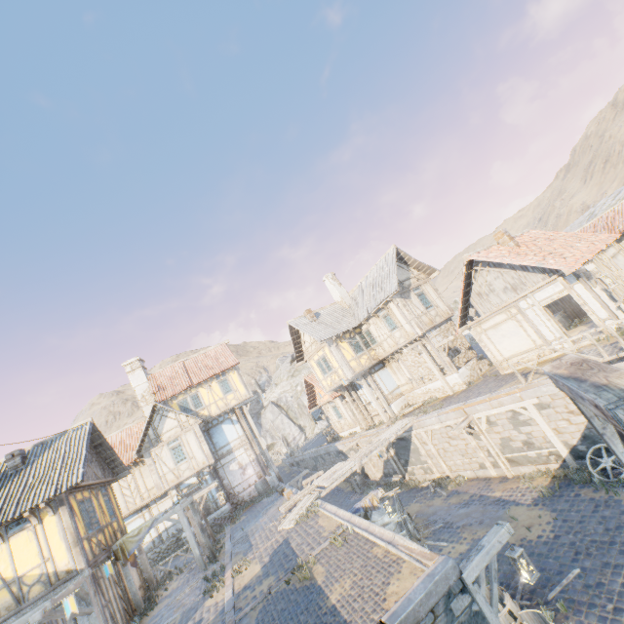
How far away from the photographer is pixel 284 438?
5869 centimetres

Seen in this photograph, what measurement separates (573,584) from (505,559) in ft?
7.19

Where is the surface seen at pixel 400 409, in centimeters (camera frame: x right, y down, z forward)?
(623, 691, 2202)

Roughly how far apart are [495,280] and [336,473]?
489 inches

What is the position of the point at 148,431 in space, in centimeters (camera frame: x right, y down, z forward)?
(-1219, 891, 2328)

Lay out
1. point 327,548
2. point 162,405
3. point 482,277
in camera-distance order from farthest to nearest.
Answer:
point 162,405
point 482,277
point 327,548

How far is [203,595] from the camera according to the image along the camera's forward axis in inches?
452

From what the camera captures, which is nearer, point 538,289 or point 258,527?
point 538,289

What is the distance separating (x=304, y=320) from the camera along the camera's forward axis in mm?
24125

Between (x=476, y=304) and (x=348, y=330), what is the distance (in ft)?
28.7

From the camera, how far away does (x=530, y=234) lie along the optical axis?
18297 millimetres

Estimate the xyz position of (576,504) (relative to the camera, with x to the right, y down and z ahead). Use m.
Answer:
(8.66, 6.30, 10.20)

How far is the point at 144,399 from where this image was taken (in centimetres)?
2575

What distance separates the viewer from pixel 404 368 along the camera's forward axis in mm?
22172

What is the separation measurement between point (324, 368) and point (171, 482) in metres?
13.5

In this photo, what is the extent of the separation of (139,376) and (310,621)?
24.5 meters

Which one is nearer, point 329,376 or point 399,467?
point 399,467

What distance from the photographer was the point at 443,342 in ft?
62.1

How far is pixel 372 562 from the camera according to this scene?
7.38 meters

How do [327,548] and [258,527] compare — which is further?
[258,527]

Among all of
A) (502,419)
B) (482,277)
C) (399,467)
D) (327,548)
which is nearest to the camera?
(327,548)

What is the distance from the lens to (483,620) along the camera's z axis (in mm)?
5672

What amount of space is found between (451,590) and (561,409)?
895cm
